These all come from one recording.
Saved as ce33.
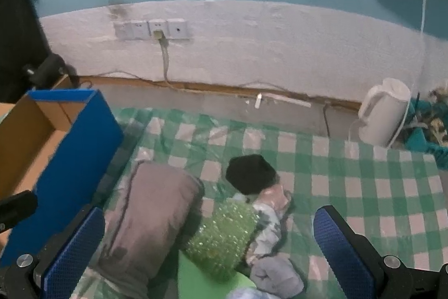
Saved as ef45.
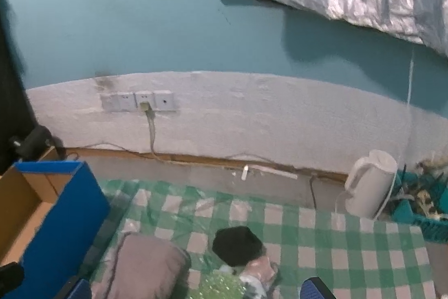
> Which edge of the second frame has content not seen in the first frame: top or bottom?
Top
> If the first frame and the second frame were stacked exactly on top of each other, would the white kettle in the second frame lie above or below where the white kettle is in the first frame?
Below
